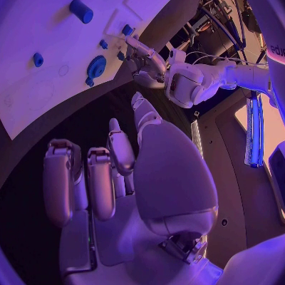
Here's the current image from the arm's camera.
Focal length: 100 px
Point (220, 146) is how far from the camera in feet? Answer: Approx. 5 ft
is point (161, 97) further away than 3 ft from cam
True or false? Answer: True
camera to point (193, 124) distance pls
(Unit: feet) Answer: Approx. 9 ft
